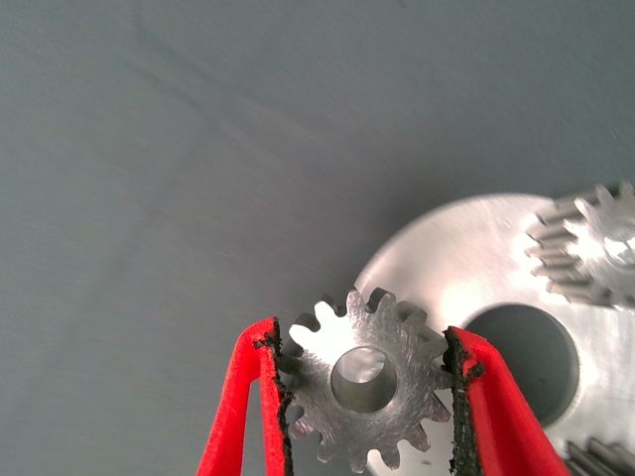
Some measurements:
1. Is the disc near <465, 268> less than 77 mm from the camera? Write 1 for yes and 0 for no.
0
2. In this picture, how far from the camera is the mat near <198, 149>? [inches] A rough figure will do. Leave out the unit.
7
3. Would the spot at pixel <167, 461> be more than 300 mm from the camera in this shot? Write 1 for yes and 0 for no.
0
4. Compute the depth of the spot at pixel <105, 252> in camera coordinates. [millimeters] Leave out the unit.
171
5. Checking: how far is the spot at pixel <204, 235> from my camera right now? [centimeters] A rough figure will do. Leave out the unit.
17
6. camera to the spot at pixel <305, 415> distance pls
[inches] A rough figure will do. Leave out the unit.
3
